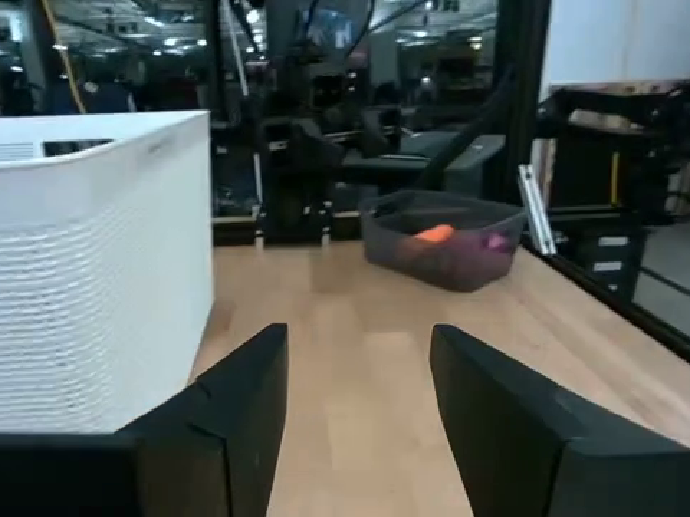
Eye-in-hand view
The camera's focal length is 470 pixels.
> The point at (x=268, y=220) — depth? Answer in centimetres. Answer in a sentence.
Looking through the camera, the point at (x=268, y=220) is about 80.2cm away.
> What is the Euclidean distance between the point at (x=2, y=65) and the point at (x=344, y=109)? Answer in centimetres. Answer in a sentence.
As the crow flies, the point at (x=2, y=65) to the point at (x=344, y=109) is 296.1cm.
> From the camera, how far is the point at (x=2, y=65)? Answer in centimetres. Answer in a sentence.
In camera coordinates, the point at (x=2, y=65) has a depth of 256.7cm.
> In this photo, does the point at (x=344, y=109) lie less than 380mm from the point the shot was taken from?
No
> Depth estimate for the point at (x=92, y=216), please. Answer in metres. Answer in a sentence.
The range from the camera to the point at (x=92, y=216) is 0.202m.
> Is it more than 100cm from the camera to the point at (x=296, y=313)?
No
